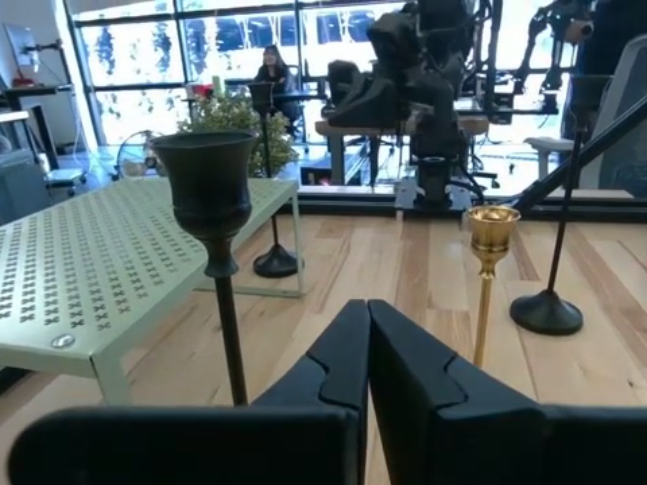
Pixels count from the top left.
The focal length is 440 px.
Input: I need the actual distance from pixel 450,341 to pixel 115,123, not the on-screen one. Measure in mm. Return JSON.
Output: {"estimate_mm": 5099}
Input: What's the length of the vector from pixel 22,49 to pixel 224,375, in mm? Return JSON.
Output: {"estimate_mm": 4891}
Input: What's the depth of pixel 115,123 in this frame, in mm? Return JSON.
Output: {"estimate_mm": 4724}
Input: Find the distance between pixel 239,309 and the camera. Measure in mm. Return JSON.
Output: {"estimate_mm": 500}
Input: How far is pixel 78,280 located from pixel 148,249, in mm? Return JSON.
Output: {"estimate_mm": 54}
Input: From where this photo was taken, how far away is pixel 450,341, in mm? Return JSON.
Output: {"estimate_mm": 423}
